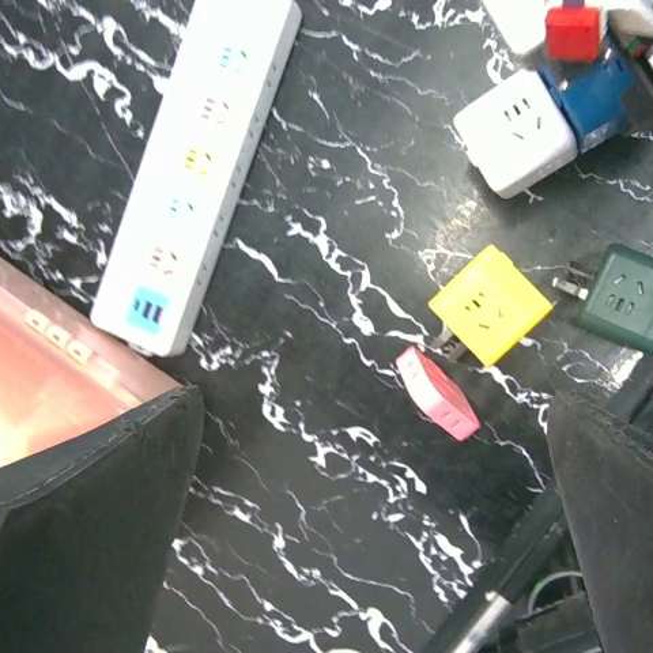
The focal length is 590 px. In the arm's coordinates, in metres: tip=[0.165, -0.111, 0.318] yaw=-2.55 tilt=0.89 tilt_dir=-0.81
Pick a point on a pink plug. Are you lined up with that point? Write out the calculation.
Pink plug: pixel (433, 391)
Spot straight below the gripper: (459, 351)
Error right in the image ≈ -0.011 m
Error up in the image ≈ -0.022 m
Image right, in the arm's axes = (cos(yaw), sin(yaw)) = (cos(-2.55), sin(-2.55)) = (-0.830, -0.558)
Image up, in the arm's axes = (-sin(yaw), cos(yaw)) = (0.558, -0.830)
Move = error right × image right + error up × image up = -0.011 × (-0.830, -0.558) + (-0.022) × (0.558, -0.830) = (-0.003, 0.024) m
Goal = tip + move = (0.165, -0.111) + (-0.003, 0.024) = (0.162, -0.087) m
Length of the move = √((-0.003)² + 0.024²) = 0.024 m
Lined up (within 0.02 m)? 0.024 ≥ 0.02, so no
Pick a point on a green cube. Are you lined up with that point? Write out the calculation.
Green cube: pixel (642, 289)
Spot straight below the gripper: (459, 351)
Error right in the image ≈ 0.119 m
Error up in the image ≈ 0.043 m
Image right, in the arm's axes = (cos(yaw), sin(yaw)) = (cos(-2.55), sin(-2.55)) = (-0.830, -0.558)
Image up, in the arm's axes = (-sin(yaw), cos(yaw)) = (0.558, -0.830)
Move = error right × image right + error up × image up = 0.119 × (-0.830, -0.558) + 0.043 × (0.558, -0.830) = (-0.075, -0.102) m
Goal = tip + move = (0.165, -0.111) + (-0.075, -0.102) = (0.090, -0.213) m
Length of the move = √((-0.075)² + (-0.102)²) = 0.127 m
Lined up (within 0.02 m)? 0.127 ≥ 0.02, so no
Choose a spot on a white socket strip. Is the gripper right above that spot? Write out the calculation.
White socket strip: pixel (241, 33)
Spot straight below the gripper: (459, 351)
Error right in the image ≈ -0.166 m
Error up in the image ≈ 0.246 m
Image right, in the arm's axes = (cos(yaw), sin(yaw)) = (cos(-2.55), sin(-2.55)) = (-0.830, -0.558)
Image up, in the arm's axes = (-sin(yaw), cos(yaw)) = (0.558, -0.830)
Move = error right × image right + error up × image up = -0.166 × (-0.830, -0.558) + 0.246 × (0.558, -0.830) = (0.275, -0.112) m
Goal = tip + move = (0.165, -0.111) + (0.275, -0.112) = (0.440, -0.223) m
Length of the move = √(0.275² + (-0.112)²) = 0.297 m
Lined up (within 0.02 m)? 0.297 ≥ 0.02, so no
